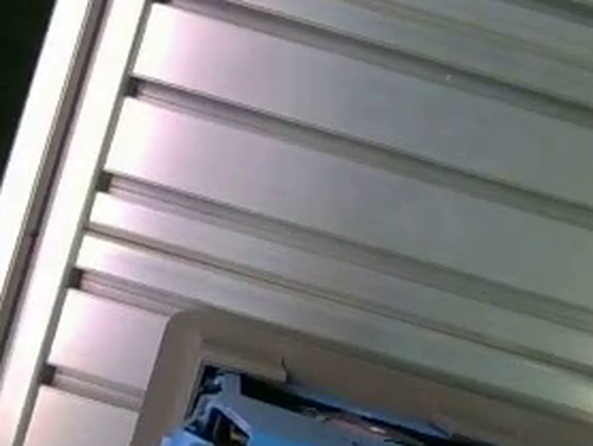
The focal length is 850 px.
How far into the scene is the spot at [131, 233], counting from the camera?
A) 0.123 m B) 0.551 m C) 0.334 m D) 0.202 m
C) 0.334 m
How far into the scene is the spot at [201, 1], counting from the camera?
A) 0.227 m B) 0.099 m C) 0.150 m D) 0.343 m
D) 0.343 m
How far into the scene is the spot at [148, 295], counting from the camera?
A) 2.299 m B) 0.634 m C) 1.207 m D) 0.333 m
D) 0.333 m
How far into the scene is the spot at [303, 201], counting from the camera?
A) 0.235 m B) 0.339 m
B) 0.339 m
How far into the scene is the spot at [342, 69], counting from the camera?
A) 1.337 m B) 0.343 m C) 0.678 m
B) 0.343 m
